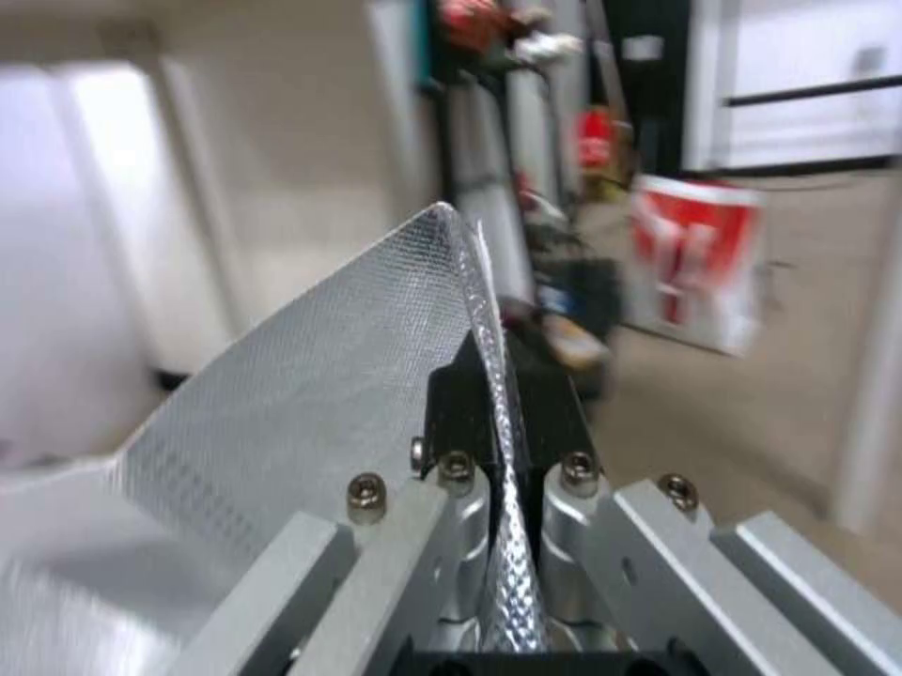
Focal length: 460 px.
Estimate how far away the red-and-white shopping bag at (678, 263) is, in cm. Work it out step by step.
True span ~ 31.6 cm
Endpoints: (628, 258), (756, 272)
Span in pixels = sqrt((756 - 628)**2 + (272 - 258)**2) = 129 px
Depth = focal length * true span / span in pixels = 460 * 31.6 / 129 = 112.7 cm
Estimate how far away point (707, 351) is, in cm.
121.6
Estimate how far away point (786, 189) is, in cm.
227.6
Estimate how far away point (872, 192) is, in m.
2.039
